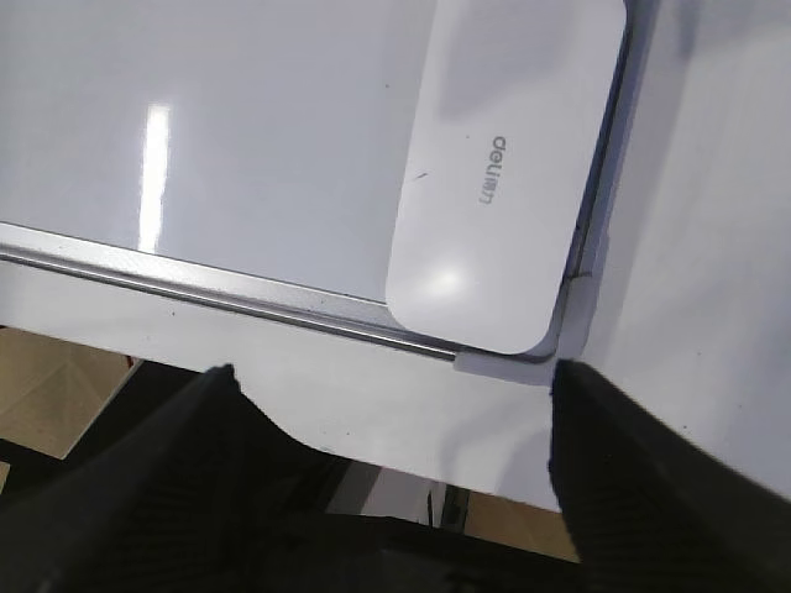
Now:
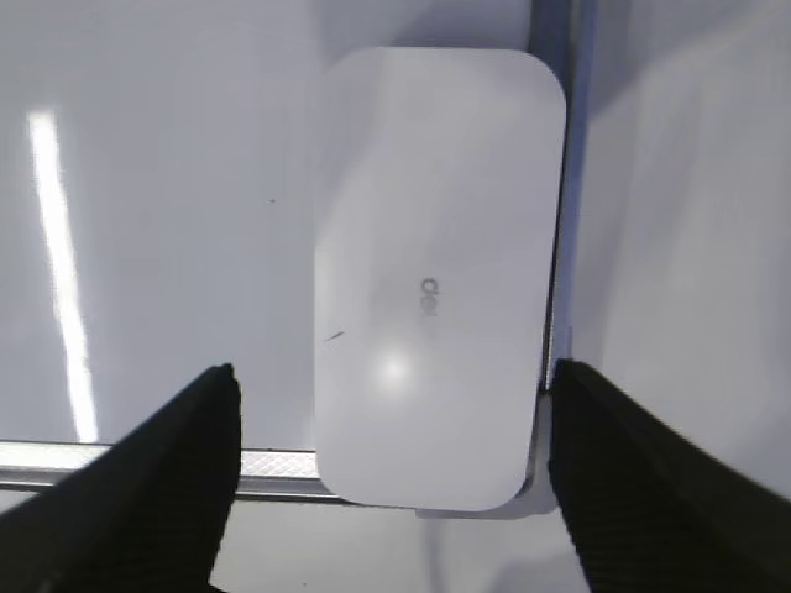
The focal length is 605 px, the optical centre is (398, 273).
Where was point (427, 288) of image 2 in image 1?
[497, 144]
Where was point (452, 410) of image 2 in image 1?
[500, 252]
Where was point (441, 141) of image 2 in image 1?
[528, 33]
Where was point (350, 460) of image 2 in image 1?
[413, 286]
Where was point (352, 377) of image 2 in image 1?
[428, 213]
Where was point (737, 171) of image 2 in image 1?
[766, 115]
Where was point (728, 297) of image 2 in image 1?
[747, 224]
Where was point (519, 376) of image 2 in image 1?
[558, 229]
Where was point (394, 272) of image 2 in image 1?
[475, 130]
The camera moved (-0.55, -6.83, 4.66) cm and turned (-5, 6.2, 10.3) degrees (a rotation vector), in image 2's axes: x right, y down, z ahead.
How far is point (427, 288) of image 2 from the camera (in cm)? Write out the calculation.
Match in image 1: (497, 144)
Lens distortion: small
Corrected for the turn = (497, 144) rotated by (5, -6.2, -10.3) degrees = (403, 79)
Shift in y = 79 - 288 = -209 px
Pixels from centre = 79 - 273 = -194 px
Depth = (focal length × move down - pixels from centre × move ahead) / shift = (605 × (-6.83) - (-194) × 4.66) / (-209) = (-4132.15 - (-904.04)) / (-209) = -3228.11 / (-209) = 15.4 cm
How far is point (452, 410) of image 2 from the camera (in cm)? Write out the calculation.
Match in image 1: (500, 252)
Lens distortion: small
Corrected for the turn = (500, 252) rotated by (5, -6.2, -10.3) degrees = (424, 188)
Shift in y = 188 - 410 = -222 px
Pixels from centre = 188 - 273 = -85 px
Depth = (focal length × move down - pixels from centre × move ahead) / shift = (605 × (-6.83) - (-85) × 4.66) / (-222) = (-4132.15 - (-396.1)) / (-222) = -3736.05 / (-222) = 16.8 cm
